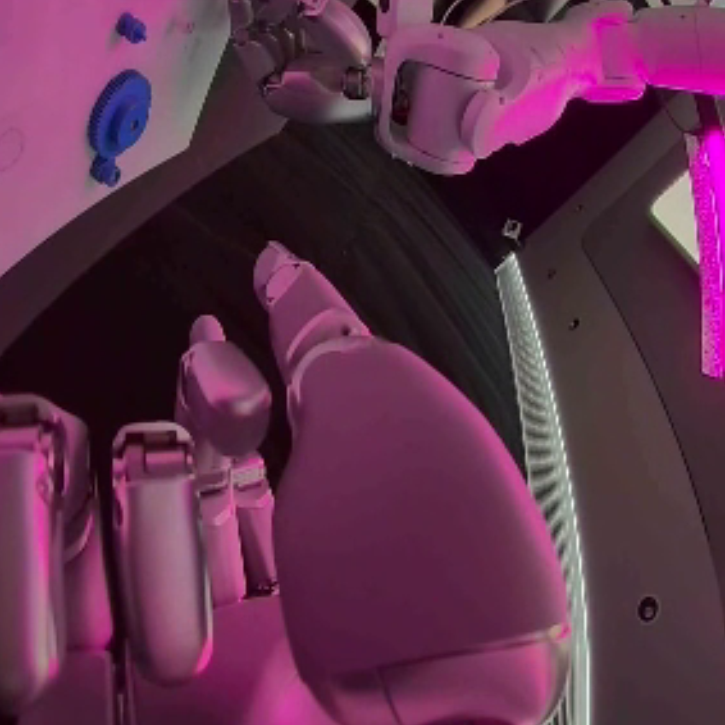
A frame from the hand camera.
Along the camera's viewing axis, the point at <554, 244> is 2368 millimetres out.
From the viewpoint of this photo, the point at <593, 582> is 1083 millimetres away.
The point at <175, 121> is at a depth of 293 millimetres.
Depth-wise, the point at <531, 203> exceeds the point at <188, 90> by 2300 millimetres.
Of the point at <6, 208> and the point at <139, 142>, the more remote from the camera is the point at <139, 142>.
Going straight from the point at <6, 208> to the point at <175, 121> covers 201 millimetres.
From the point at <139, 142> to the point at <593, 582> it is 1609 millimetres.
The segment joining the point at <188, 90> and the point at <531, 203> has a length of 2890 millimetres.
